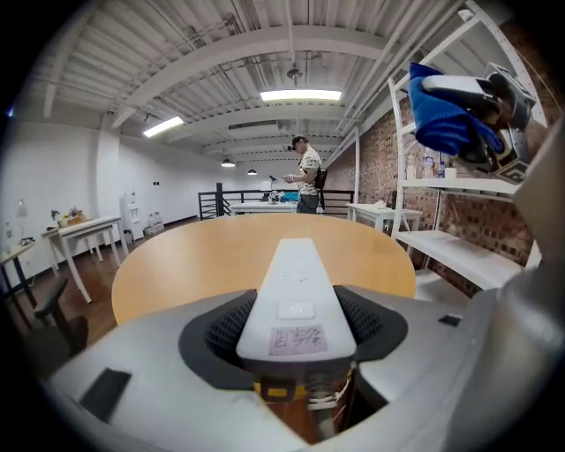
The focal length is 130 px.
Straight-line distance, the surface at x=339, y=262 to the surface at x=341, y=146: 170.8 inches.
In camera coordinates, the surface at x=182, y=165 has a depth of 123.9 inches.
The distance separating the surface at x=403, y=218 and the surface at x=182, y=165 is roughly 196.7 inches.
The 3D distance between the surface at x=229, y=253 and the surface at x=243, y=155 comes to 203.5 inches.
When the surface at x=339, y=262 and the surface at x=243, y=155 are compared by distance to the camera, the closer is the surface at x=339, y=262.
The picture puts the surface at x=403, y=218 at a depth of 37.4 inches.
